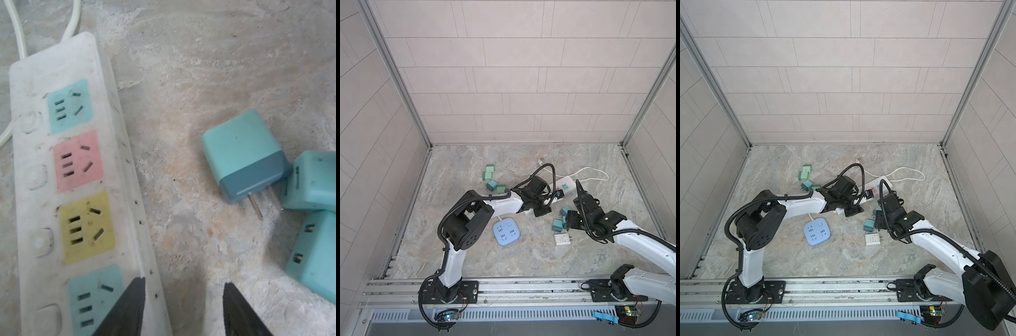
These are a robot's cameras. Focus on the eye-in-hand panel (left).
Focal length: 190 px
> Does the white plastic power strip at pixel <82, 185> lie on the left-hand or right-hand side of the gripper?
left
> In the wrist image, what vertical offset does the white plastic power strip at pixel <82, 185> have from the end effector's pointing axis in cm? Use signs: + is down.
-3.1
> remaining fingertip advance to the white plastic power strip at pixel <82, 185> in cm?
3.8
